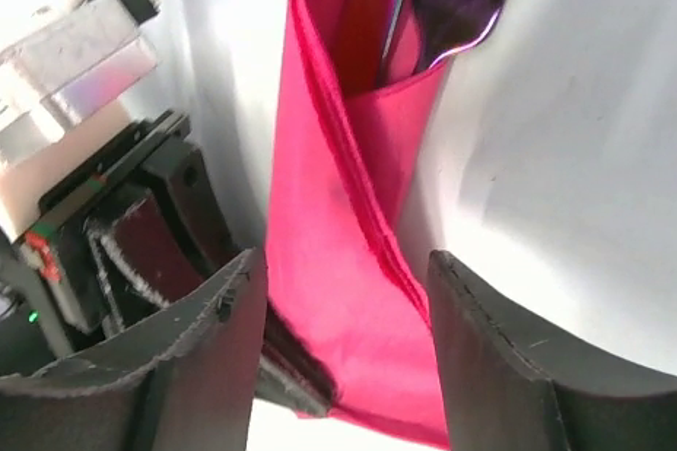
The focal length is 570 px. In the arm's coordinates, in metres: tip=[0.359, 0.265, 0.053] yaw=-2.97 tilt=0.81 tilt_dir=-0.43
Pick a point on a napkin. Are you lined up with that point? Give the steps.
Napkin: pixel (345, 264)
Spot straight below the gripper: (429, 208)
Gap right in the image: about -0.026 m
Gap up in the image: about -0.027 m
Image right, in the arm's axes = (cos(yaw), sin(yaw)) = (cos(-2.97), sin(-2.97)) = (-0.985, -0.171)
Image up, in the arm's axes = (-sin(yaw), cos(yaw)) = (0.171, -0.985)
Move = gap right * image right + gap up * image up = -0.026 * (-0.985, -0.171) + (-0.027) * (0.171, -0.985) = (0.021, 0.031) m
Goal = tip + move = (0.359, 0.265) + (0.021, 0.031) = (0.380, 0.296) m
Distance to move = sqrt(0.021^2 + 0.031^2) = 0.037 m
Lined up (within 0.02 m)? 0.037 >= 0.02, so no
